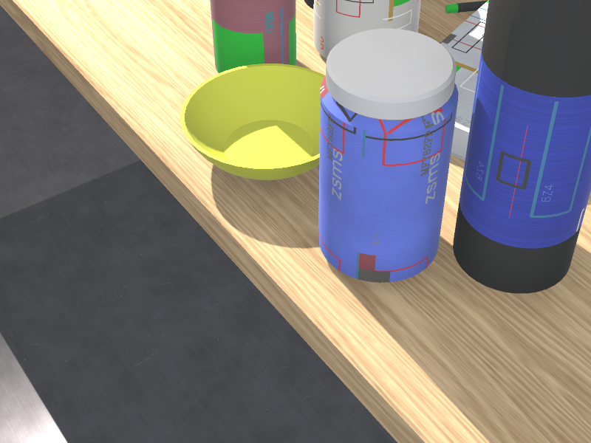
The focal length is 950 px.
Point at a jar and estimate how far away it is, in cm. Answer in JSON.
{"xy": [385, 153], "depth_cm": 51.9}
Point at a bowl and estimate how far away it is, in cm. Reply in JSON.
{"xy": [257, 120], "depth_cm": 71.4}
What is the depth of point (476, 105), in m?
0.532
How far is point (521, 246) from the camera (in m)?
0.562
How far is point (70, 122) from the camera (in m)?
1.890
